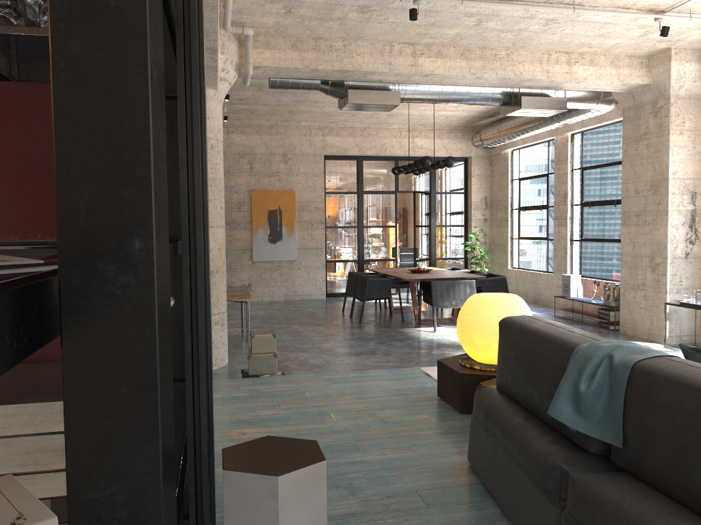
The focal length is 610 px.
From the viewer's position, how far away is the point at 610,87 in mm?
7903

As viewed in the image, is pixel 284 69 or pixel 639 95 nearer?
pixel 284 69

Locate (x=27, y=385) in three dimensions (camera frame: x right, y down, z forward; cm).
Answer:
(-71, 27, 134)

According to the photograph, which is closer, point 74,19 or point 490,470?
point 74,19

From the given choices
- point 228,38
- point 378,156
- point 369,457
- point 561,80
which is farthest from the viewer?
point 378,156

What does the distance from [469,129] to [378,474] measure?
12010 mm

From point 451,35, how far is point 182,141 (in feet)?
20.4

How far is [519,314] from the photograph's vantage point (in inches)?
138

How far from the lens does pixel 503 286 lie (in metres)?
9.64

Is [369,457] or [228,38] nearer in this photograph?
[369,457]

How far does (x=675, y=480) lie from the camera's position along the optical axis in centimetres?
150

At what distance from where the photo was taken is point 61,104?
10.0 inches

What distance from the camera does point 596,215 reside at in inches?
398

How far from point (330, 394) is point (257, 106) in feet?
27.4

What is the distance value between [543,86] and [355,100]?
97.2 inches

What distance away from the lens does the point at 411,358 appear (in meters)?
7.06

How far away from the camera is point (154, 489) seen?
0.89 feet

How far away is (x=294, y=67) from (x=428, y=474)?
17.2ft

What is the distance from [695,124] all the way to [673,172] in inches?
26.9

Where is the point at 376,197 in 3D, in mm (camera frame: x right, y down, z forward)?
(589, -1445, 13559)

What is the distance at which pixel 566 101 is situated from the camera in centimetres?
801

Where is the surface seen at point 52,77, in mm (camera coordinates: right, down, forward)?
(-124, -77, 253)

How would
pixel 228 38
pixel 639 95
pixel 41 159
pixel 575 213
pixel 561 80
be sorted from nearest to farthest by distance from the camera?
pixel 41 159 < pixel 228 38 < pixel 561 80 < pixel 639 95 < pixel 575 213
